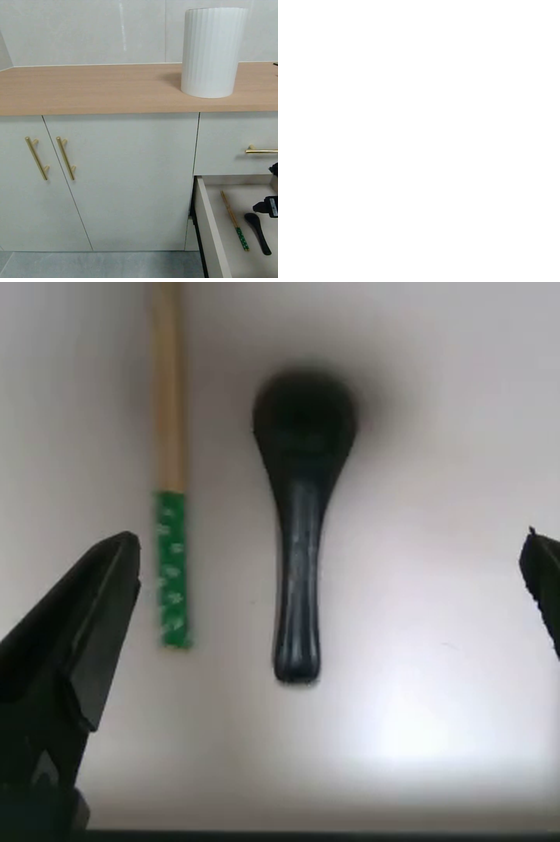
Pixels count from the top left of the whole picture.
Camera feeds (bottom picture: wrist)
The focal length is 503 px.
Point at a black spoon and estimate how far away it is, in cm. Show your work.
Location: (299, 532)
Endpoints: (305, 368), (305, 684)
Size in the image = 684 - 368 = 316 px
Real size ~ 14.7 cm
Depth = focal length * real size / size in the image = 503 * 14.7 / 316 = 23.4 cm
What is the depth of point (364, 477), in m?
0.238
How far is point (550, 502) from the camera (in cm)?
24.2
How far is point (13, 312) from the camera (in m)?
0.218
